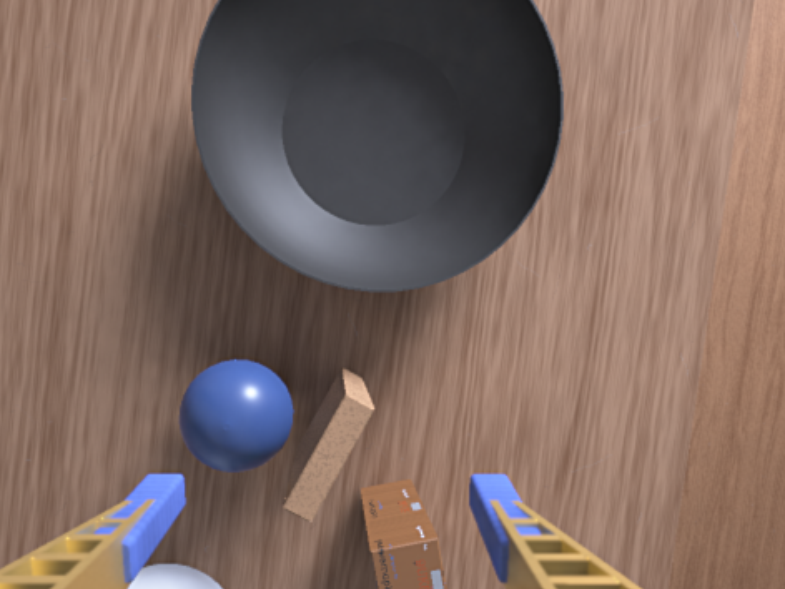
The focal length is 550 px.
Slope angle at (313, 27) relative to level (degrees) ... 33
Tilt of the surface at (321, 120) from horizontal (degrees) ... 0
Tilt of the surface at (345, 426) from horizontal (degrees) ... 0
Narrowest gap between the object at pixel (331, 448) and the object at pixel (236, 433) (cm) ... 1
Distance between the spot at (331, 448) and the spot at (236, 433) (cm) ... 7
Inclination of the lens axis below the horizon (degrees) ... 84
